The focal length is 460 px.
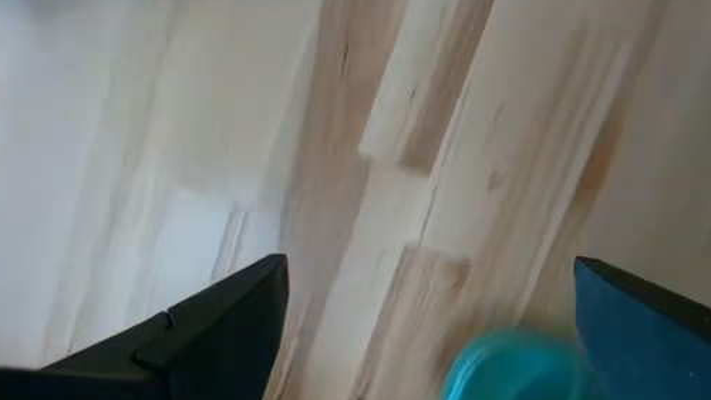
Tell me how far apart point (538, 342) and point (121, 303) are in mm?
240

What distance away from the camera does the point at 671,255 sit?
0.923 ft

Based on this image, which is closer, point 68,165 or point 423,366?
point 68,165

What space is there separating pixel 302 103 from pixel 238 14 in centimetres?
5.5

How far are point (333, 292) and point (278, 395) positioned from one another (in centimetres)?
7.4

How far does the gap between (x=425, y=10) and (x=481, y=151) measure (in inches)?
3.30

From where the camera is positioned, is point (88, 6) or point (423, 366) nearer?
point (88, 6)

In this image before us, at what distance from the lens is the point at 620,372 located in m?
0.084

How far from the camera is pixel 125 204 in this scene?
260 millimetres

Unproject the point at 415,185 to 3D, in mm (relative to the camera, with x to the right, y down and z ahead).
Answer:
(35, -8, 265)

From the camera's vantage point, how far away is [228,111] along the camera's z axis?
0.252 meters

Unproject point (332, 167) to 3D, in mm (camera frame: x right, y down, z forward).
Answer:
(-13, -18, 261)

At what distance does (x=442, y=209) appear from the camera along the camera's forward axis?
26.8 cm

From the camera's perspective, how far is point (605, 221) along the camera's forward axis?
0.275 metres

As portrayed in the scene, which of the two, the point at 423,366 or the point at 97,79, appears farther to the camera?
the point at 423,366

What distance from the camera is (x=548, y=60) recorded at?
0.254 m

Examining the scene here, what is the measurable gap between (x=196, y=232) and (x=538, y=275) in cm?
20.5

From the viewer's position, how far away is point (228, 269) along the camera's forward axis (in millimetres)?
269

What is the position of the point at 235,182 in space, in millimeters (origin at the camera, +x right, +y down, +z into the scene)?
(-65, -9, 260)

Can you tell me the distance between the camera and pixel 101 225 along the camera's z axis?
26.1 centimetres

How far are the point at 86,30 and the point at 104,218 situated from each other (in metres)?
0.097
